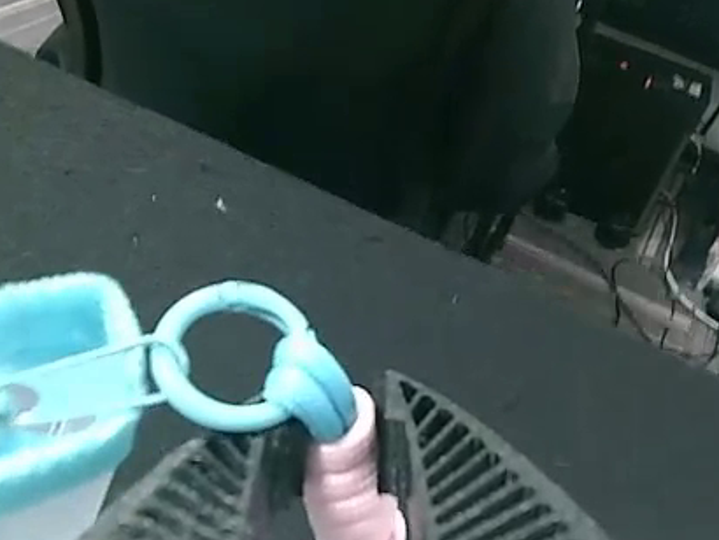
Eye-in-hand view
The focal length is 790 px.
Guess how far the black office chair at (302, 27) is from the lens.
59.3 cm
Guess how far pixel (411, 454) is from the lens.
11.2 cm
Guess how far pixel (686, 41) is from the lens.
129.7 cm
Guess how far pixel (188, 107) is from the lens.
69.0 cm
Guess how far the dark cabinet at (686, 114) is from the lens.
125.6 cm
